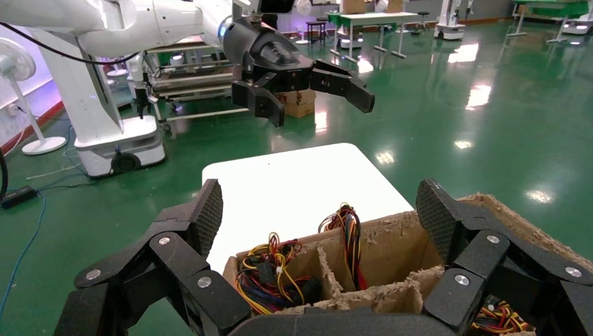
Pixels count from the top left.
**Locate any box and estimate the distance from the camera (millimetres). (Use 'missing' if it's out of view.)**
column 399, row 241, 455 millimetres

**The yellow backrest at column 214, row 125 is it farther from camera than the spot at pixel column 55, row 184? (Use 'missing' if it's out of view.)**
missing

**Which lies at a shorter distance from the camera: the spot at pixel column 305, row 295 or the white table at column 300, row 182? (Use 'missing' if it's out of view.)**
The spot at pixel column 305, row 295.

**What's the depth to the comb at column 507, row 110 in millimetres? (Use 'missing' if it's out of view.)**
missing

